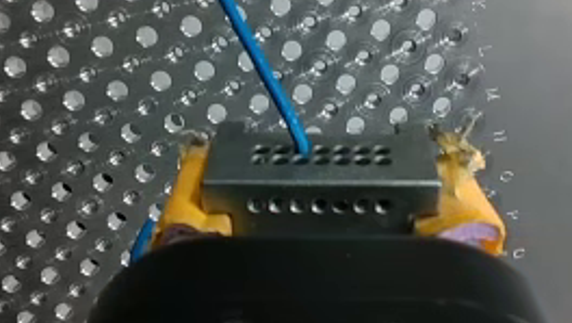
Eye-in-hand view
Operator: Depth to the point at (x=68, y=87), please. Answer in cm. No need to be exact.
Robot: It's roughly 30 centimeters from the lens.
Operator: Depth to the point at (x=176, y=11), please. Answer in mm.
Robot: 282 millimeters or so.
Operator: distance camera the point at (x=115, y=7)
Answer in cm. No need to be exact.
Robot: 28 centimeters from the camera.
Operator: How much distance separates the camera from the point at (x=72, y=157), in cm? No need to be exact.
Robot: It's roughly 31 centimeters from the lens.
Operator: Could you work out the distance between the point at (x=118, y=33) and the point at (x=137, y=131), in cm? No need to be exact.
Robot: About 5 centimeters.
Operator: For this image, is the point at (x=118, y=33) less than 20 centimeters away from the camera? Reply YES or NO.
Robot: NO.
